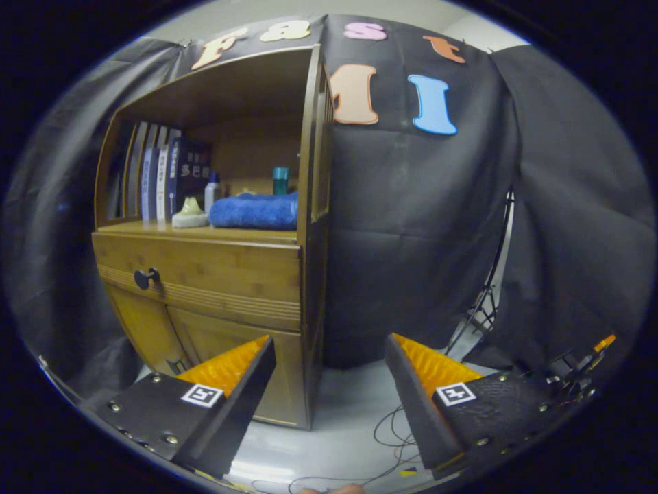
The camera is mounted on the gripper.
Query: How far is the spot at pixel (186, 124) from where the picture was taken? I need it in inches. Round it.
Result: 22 inches
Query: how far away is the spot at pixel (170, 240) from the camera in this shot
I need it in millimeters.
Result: 306 millimeters
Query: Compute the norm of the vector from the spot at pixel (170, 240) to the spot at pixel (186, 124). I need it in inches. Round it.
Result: 23 inches
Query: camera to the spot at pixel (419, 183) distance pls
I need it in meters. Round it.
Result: 0.64 meters
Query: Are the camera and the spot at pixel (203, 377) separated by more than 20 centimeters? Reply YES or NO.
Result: NO
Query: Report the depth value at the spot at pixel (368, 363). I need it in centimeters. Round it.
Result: 89 centimeters
